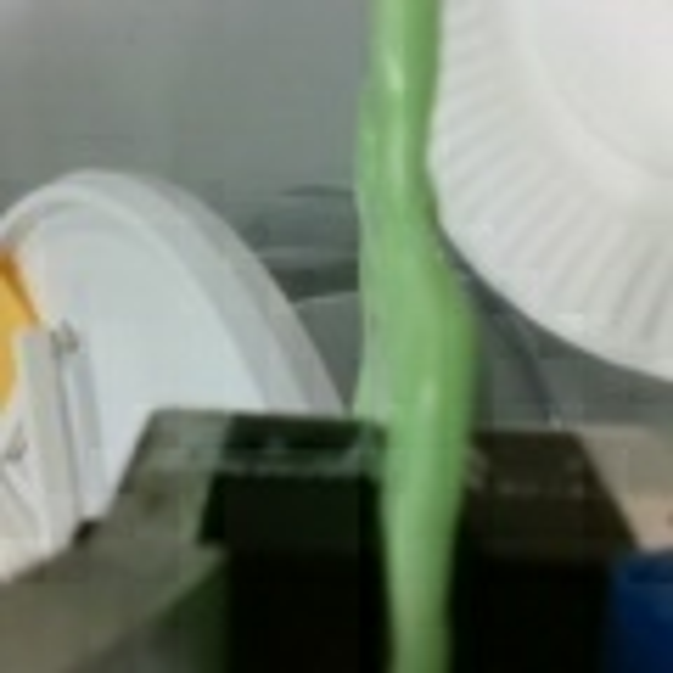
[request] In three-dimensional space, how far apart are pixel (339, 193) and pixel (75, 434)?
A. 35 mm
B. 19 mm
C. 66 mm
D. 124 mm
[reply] D.
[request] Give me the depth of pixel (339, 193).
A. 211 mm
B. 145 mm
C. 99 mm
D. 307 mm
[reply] D.
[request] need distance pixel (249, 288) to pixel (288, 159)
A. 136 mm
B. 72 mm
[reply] A.
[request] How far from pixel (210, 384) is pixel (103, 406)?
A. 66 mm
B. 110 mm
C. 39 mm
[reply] A.
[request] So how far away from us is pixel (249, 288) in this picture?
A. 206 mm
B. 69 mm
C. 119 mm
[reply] A.
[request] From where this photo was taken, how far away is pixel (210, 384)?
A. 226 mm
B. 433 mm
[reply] A.
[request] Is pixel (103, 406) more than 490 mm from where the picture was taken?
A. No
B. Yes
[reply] A.
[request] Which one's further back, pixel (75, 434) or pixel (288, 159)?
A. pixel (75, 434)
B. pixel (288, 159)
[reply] B.
